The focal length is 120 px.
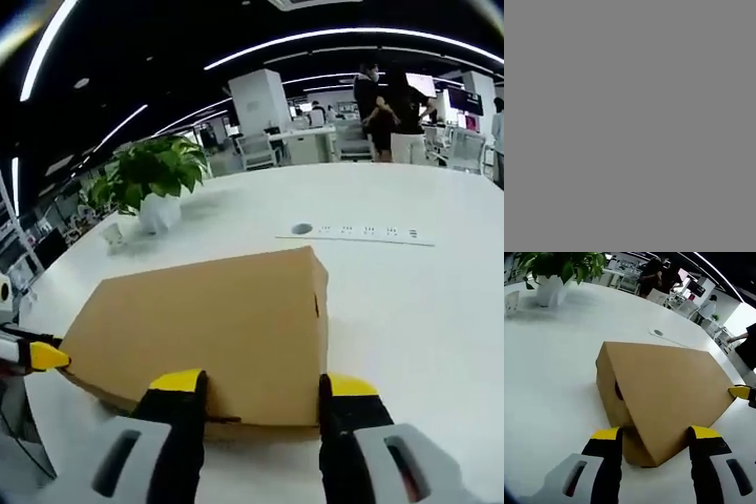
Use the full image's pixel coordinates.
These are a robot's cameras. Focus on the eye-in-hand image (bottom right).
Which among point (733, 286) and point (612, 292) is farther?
point (733, 286)

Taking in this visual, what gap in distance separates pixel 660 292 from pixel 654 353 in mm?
2531

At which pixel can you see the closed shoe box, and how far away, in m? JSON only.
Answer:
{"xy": [658, 399], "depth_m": 0.125}

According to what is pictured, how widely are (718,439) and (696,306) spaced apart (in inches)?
110.42

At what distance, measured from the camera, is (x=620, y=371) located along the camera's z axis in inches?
5.31

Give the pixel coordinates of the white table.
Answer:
[531,387]

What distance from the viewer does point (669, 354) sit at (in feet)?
0.590

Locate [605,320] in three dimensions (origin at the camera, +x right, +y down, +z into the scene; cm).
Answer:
(-9.2, -19.8, 38.7)

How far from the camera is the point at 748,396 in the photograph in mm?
152

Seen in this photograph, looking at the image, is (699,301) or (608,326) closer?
(608,326)

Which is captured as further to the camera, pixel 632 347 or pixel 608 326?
pixel 608 326

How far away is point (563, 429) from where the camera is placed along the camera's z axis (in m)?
0.152

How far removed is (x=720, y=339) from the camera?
11.165 feet

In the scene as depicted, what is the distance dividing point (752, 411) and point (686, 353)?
1.908 feet

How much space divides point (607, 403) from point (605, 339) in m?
0.211

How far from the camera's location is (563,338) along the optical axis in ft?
0.876

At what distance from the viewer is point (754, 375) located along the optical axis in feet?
4.101

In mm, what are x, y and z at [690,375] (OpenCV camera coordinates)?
(89, -4, 166)

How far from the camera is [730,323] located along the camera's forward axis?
3732 mm
